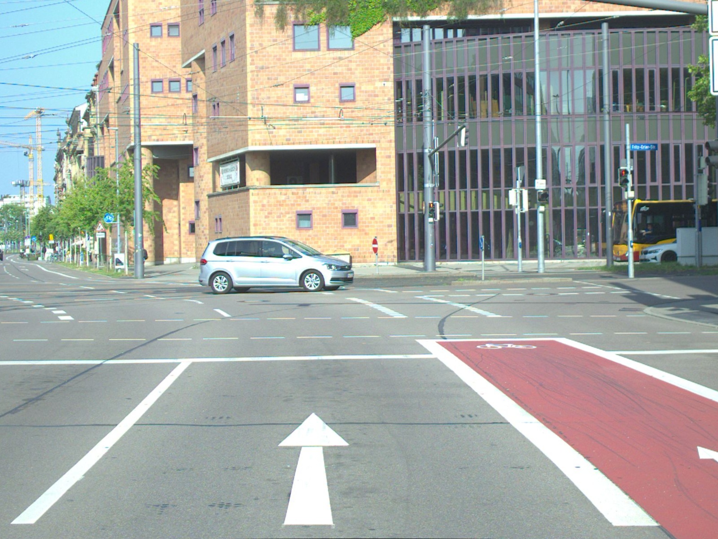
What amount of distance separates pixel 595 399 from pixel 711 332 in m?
10.3

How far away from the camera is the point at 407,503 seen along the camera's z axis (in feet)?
29.0

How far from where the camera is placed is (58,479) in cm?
967

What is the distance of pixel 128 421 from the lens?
1254 cm

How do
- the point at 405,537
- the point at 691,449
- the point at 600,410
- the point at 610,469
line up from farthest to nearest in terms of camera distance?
the point at 600,410, the point at 691,449, the point at 610,469, the point at 405,537

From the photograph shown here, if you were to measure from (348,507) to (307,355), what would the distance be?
1048cm

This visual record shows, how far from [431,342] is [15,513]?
13631 millimetres

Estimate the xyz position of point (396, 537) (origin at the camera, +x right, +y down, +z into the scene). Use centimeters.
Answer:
(19, 135, 783)

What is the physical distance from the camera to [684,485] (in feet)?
30.6

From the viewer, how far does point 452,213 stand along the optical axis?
2888 inches

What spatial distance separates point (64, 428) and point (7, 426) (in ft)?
1.81

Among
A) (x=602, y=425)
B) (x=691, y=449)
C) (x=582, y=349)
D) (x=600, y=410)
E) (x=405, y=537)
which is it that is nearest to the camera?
(x=405, y=537)

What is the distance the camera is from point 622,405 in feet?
44.4

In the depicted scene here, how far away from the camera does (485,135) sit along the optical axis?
7951 cm

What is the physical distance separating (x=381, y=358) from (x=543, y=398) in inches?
192

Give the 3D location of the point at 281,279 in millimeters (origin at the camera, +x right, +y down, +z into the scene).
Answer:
(-2212, 273, 43905)

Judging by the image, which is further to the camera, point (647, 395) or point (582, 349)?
point (582, 349)

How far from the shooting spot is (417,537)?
7.75 m

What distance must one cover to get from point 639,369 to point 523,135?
6242 cm

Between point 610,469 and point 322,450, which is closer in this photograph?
point 610,469

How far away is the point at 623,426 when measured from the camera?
40.1 feet

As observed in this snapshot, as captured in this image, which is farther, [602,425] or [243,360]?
[243,360]

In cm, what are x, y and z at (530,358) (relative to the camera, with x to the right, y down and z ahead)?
(207, 107, 1863)
